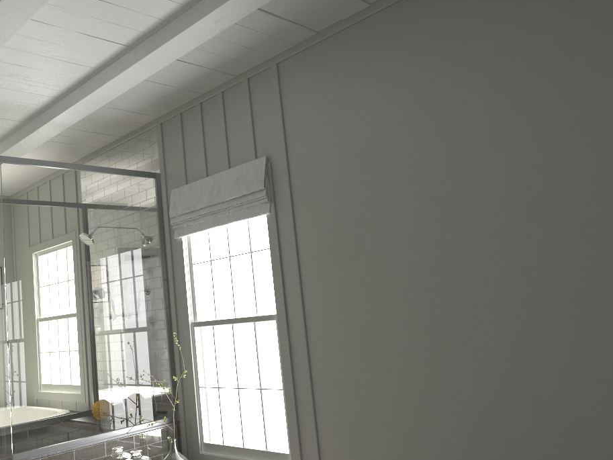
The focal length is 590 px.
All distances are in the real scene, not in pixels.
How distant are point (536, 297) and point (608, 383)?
1.41ft

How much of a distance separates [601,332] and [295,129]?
6.54ft

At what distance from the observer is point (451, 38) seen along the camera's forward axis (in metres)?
2.95

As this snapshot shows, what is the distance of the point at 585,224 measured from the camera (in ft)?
8.28

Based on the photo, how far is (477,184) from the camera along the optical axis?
284 centimetres

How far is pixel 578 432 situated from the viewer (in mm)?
2521

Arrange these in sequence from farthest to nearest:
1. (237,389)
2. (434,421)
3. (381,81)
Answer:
(237,389)
(381,81)
(434,421)

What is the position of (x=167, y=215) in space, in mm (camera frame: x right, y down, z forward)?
(-1063, -108, 4483)

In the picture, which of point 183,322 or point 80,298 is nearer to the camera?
point 80,298

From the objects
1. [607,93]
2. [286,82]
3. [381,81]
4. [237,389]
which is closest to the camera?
[607,93]

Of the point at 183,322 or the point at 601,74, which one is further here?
the point at 183,322

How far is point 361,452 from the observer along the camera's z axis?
10.6 ft

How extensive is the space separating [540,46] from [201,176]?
240cm

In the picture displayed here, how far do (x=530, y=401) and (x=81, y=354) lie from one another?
2789 mm

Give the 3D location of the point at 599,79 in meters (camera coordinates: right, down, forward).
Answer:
(1.19, -0.61, 2.51)

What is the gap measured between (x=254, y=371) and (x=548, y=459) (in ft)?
6.07

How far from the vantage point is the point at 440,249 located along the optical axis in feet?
9.71

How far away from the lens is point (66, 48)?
3291 millimetres

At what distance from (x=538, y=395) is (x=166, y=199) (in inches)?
116

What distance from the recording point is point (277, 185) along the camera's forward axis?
146 inches

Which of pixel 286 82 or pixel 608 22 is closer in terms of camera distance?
pixel 608 22

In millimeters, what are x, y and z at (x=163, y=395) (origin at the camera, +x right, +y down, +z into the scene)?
(-1058, 1225, 4324)

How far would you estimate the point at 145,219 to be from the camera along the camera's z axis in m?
4.46
